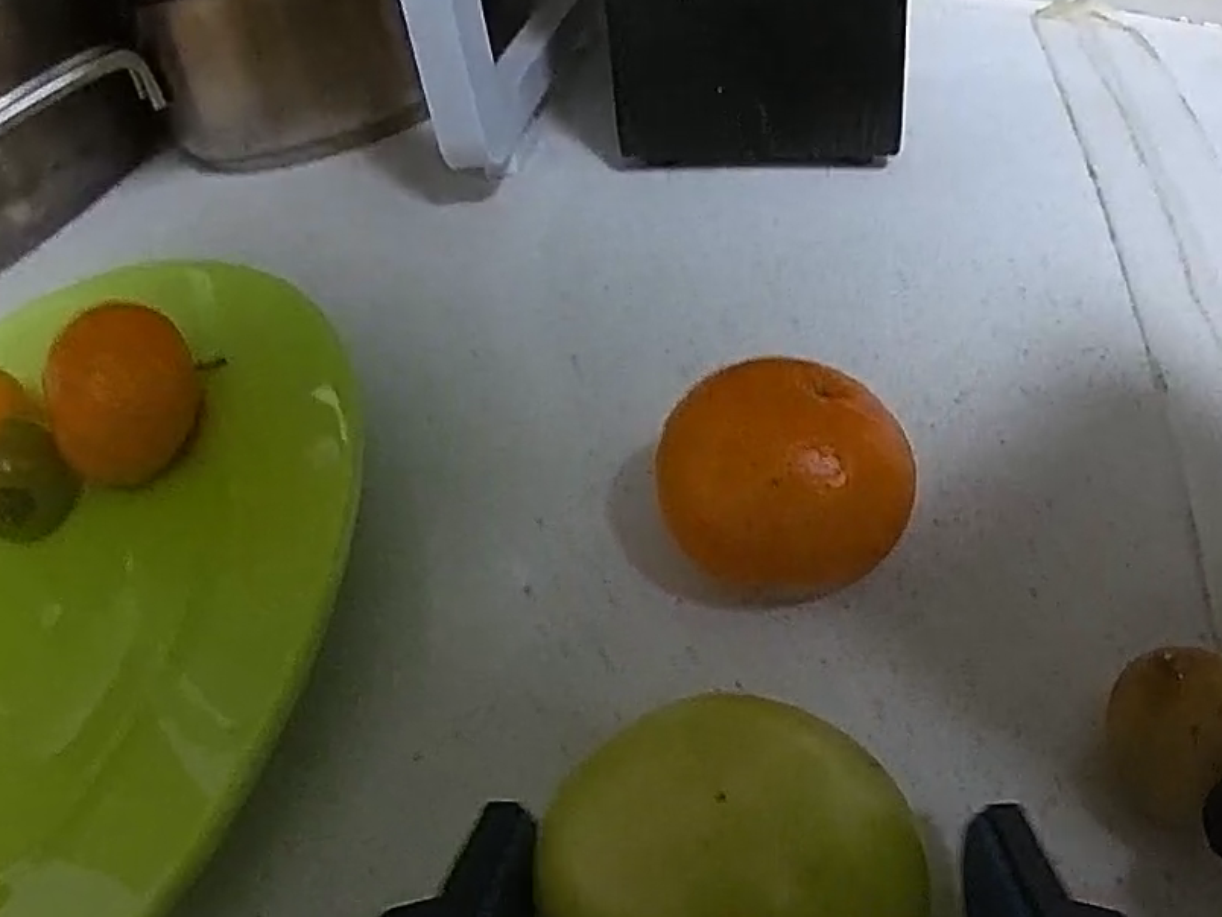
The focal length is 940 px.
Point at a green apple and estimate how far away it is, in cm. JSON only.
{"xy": [731, 879], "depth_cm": 9.1}
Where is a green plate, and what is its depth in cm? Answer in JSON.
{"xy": [98, 694], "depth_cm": 15.0}
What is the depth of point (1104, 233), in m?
0.227
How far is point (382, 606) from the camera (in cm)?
16.5
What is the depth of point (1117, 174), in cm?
24.7
